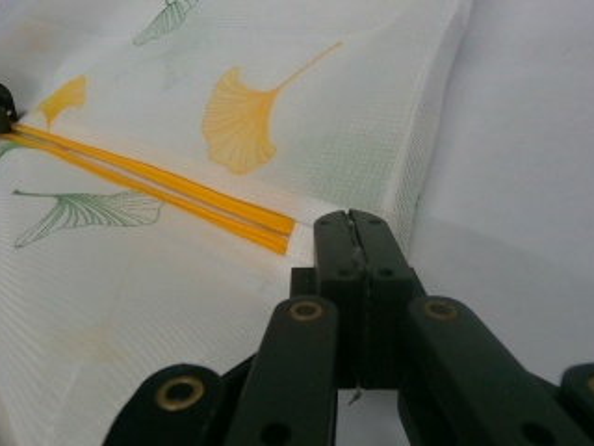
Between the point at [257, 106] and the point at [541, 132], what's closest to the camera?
The point at [541, 132].
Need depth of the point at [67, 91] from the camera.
235 millimetres.
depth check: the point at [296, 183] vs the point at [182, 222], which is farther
The point at [182, 222].
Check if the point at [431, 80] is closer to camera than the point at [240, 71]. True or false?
True.
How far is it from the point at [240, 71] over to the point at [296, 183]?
76 millimetres.
